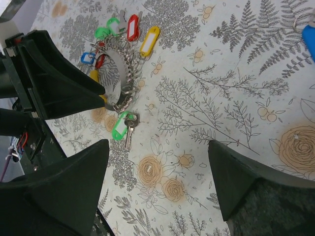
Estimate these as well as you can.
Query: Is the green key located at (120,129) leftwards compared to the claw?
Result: yep
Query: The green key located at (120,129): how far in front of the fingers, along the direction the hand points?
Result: 3.8 inches ahead.
